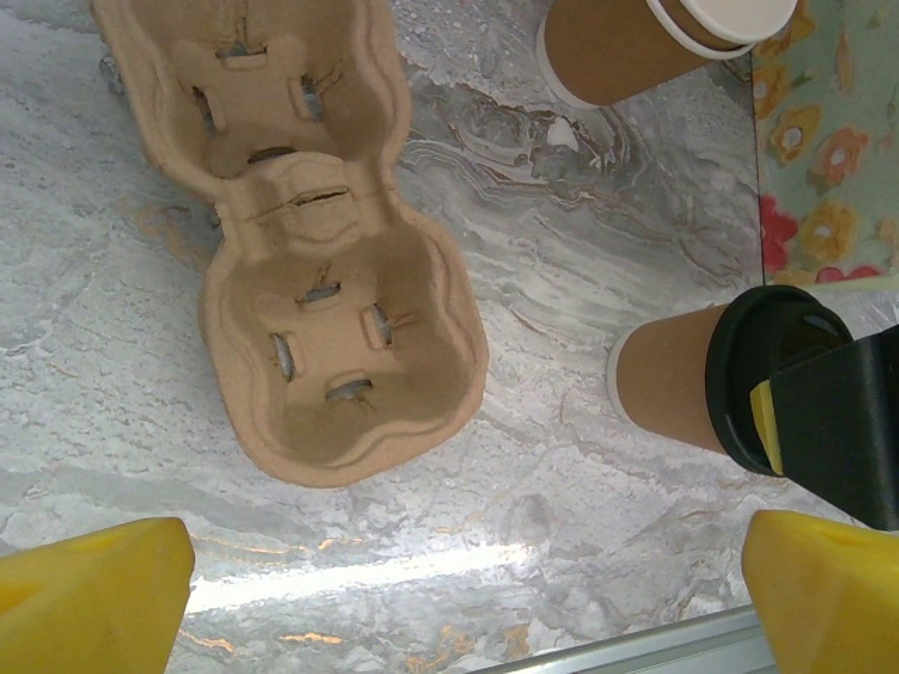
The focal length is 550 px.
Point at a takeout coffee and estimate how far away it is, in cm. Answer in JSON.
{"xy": [681, 381], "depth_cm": 25.4}
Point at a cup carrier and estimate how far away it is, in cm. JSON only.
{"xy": [302, 239], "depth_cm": 20.5}
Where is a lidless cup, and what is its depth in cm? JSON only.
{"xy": [632, 42], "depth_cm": 25.1}
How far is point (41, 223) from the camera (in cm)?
21.1
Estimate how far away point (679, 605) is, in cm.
34.2
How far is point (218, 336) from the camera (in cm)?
19.2
